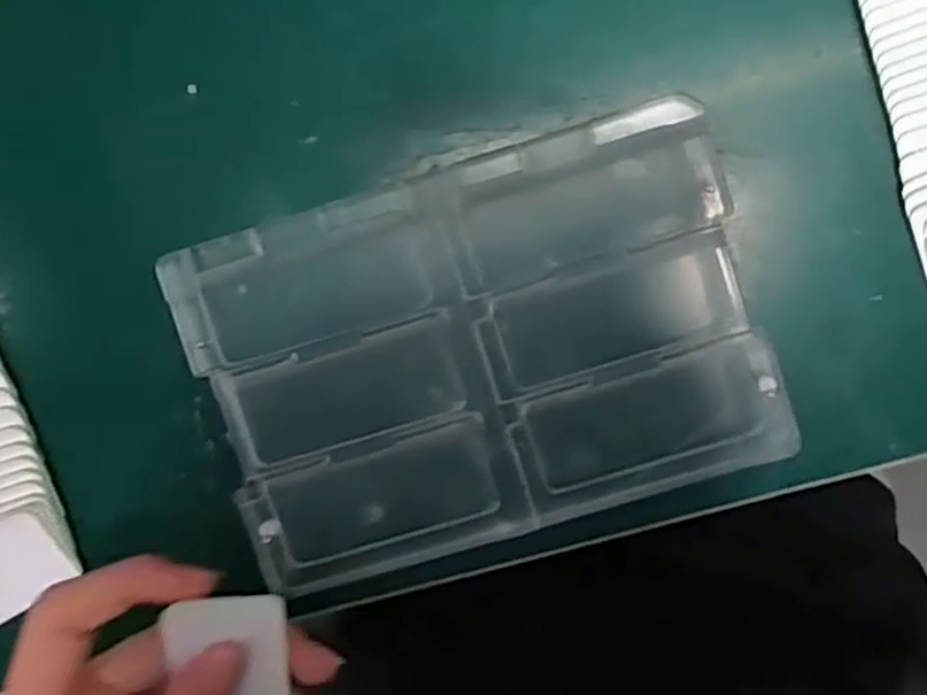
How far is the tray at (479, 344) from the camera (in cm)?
29.1
